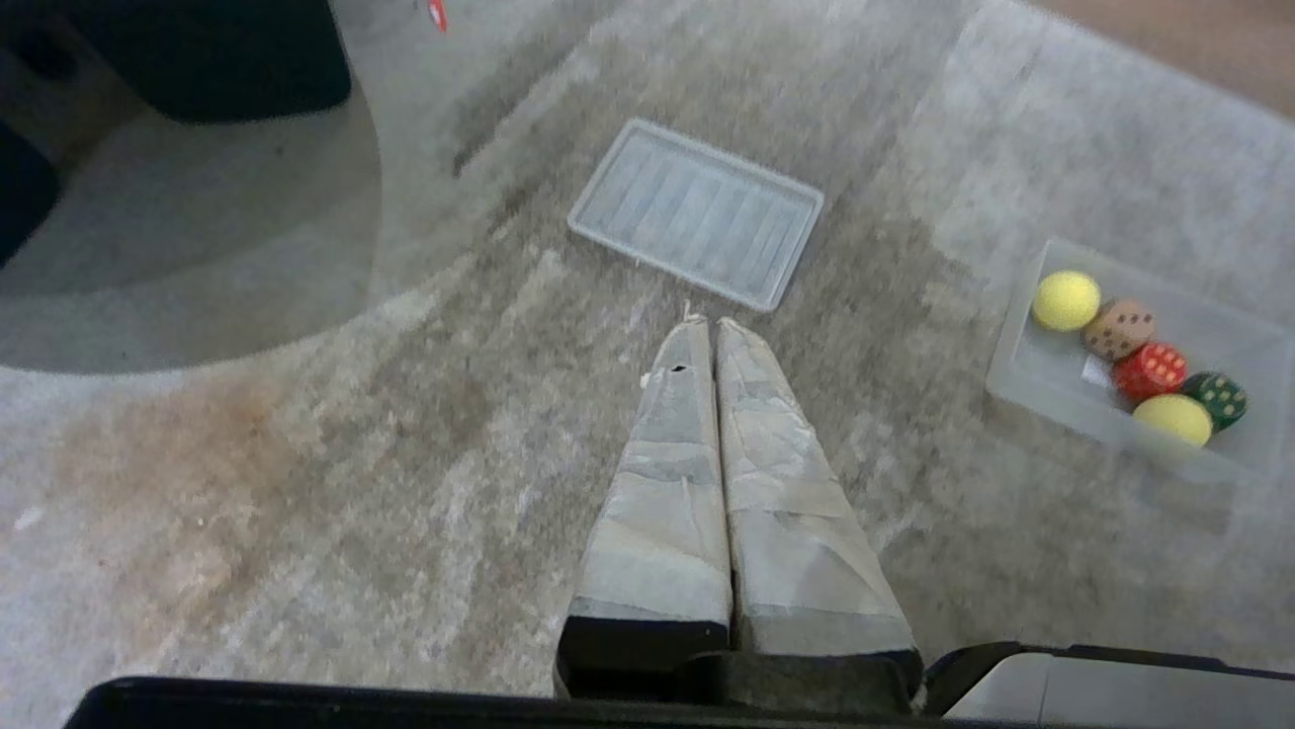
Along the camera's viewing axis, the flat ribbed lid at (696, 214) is 80.0 cm out.
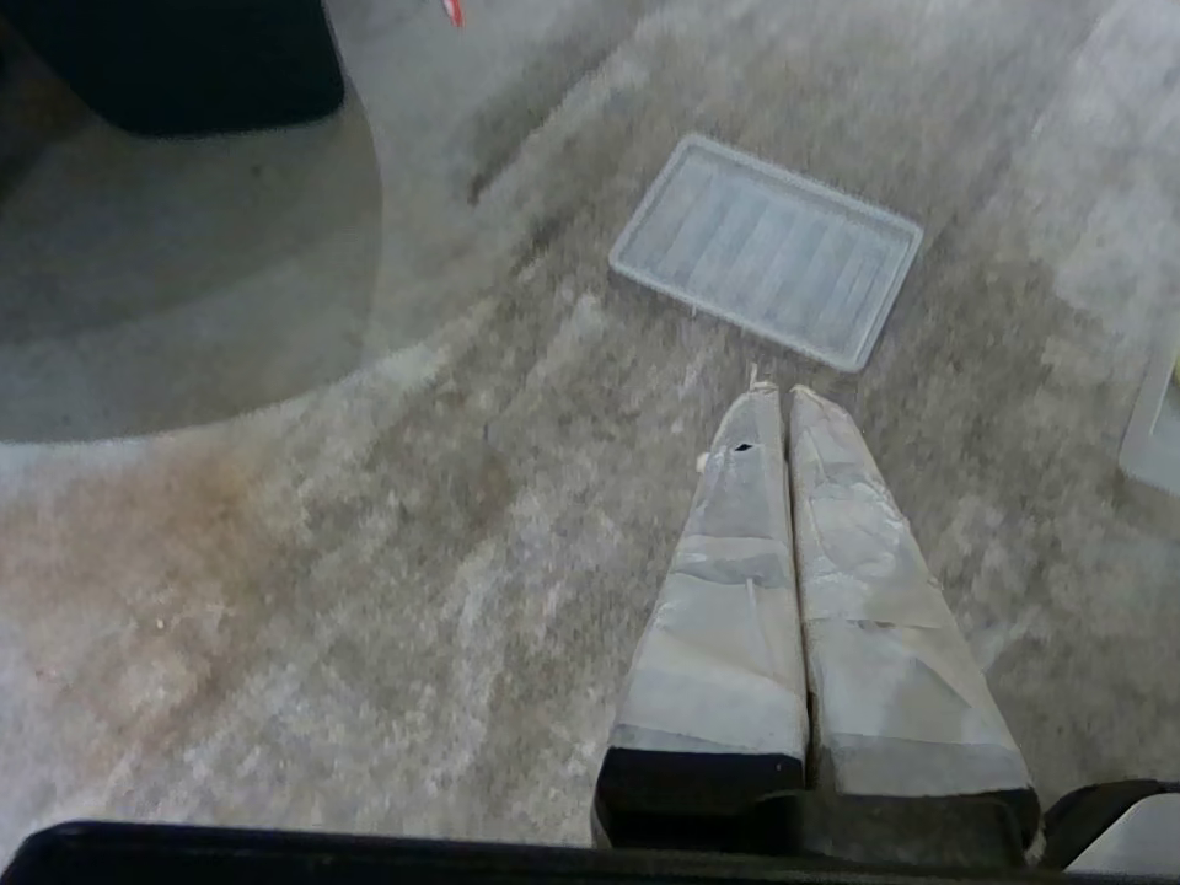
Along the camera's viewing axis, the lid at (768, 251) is 79.5 cm out.
